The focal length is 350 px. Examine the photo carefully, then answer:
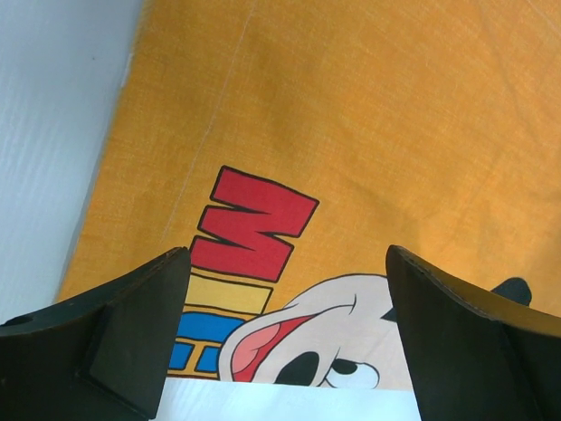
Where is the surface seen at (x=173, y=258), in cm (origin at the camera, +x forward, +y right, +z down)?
(12.9, -3.9, 1.7)

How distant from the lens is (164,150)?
20.5cm

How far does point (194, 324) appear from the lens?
26.8 centimetres

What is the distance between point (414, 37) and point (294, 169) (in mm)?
114

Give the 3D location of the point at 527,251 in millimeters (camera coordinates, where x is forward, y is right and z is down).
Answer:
(360, 257, 42)

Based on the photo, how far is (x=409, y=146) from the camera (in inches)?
10.17

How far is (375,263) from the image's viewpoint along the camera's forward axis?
11.86 inches

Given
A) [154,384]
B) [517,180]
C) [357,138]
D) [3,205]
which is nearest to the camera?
[154,384]

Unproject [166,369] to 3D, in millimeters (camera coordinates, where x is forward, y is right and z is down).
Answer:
(120, -39, 54)

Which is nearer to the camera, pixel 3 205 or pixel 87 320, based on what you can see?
pixel 87 320

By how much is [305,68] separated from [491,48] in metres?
0.141

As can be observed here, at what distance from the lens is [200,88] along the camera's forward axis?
19.7 centimetres

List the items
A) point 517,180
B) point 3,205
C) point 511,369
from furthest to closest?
point 517,180
point 3,205
point 511,369

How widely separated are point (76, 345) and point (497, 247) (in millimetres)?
370

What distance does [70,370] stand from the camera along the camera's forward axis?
0.227 ft

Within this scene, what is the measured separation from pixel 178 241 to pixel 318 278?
11.8 cm

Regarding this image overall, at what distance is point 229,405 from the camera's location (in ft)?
1.059

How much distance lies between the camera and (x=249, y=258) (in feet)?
0.843

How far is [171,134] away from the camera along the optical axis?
20.2 centimetres

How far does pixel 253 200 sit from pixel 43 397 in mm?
179

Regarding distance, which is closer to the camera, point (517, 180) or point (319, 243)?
point (319, 243)

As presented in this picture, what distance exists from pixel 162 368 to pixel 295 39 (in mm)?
179

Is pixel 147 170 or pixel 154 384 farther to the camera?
pixel 147 170
